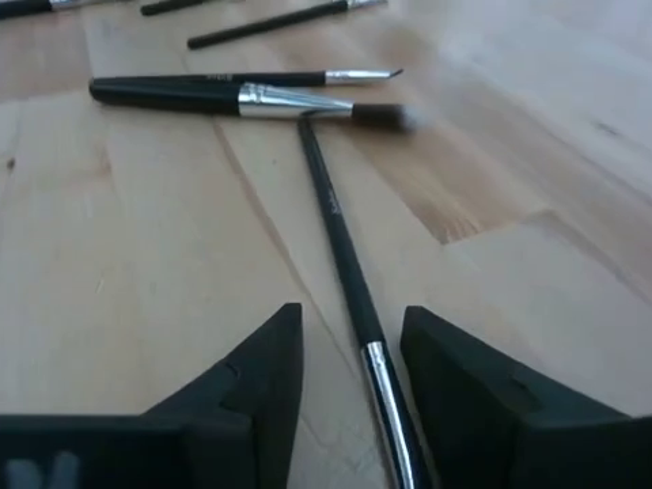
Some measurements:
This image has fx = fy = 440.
distance camera the thin makeup brush at (345,279)
13.1 cm.

Find how much the thin makeup brush at (345,279) is above or below the end effector axis, per the wrist camera.
0.1 cm up.

